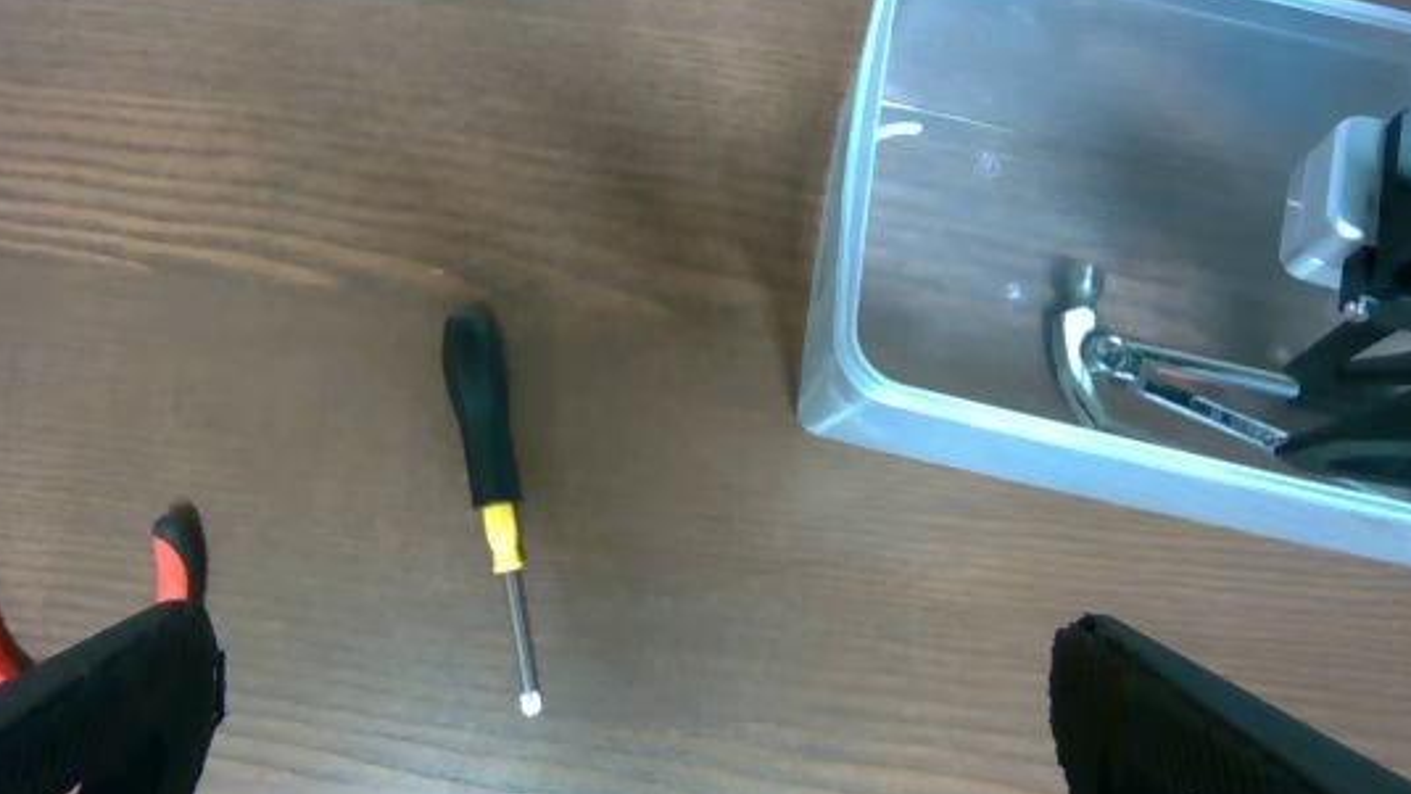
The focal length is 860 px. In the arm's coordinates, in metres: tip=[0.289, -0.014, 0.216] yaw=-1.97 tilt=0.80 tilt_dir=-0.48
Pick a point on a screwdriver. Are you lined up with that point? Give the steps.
Screwdriver: at (478, 381)
Spot straight below the gripper: (579, 660)
Offset right in the image ≈ -0.041 m
Offset up in the image ≈ 0.100 m
Image right, in the arm's axes = (cos(yaw), sin(yaw)) = (cos(-1.97), sin(-1.97)) = (-0.389, -0.921)
Image up, in the arm's axes = (-sin(yaw), cos(yaw)) = (0.921, -0.389)
Move = offset right * image right + offset up * image up = -0.041 * (-0.389, -0.921) + 0.100 * (0.921, -0.389) = (0.108, -0.001) m
Goal = tip + move = (0.289, -0.014) + (0.108, -0.001) = (0.397, -0.015) m
Distance to move = sqrt(0.108^2 + (-0.001)^2) = 0.108 m
Lined up (within 0.02 m)? 0.108 >= 0.02, so no
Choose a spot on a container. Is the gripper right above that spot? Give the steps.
Container: at (1103, 88)
Spot straight below the gripper: (579, 660)
Offset right in the image ≈ 0.215 m
Offset up in the image ≈ 0.231 m
Image right, in the arm's axes = (cos(yaw), sin(yaw)) = (cos(-1.97), sin(-1.97)) = (-0.389, -0.921)
Image up, in the arm's axes = (-sin(yaw), cos(yaw)) = (0.921, -0.389)
Move = offset right * image right + offset up * image up = 0.215 * (-0.389, -0.921) + 0.231 * (0.921, -0.389) = (0.129, -0.288) m
Goal = tip + move = (0.289, -0.014) + (0.129, -0.288) = (0.418, -0.302) m
Distance to move = sqrt(0.129^2 + (-0.288)^2) = 0.316 m
Lined up (within 0.02 m)? 0.316 >= 0.02, so no
